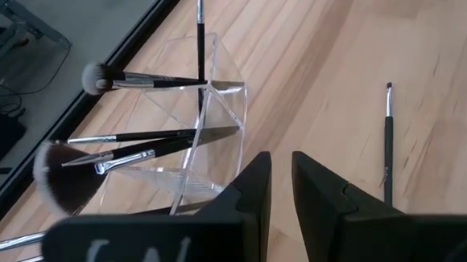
In the camera's view, shifting the gripper which way, left or right, would widen the sideways gap to the cup at [216, 137]?
right

If you swept your gaze across the photo from one side edge to the other, which edge, right or left, should you start from to reach the brushes at [134, 76] as early as possible?
left

To stack the brushes at [134, 76] on top of the cup at [216, 137], which way across the picture must the brushes at [134, 76] be moved, left or right?
right

Scanning this photo from top to bottom, which of the brushes at [134, 76] or the cup at [216, 137] do you reach last?
the cup

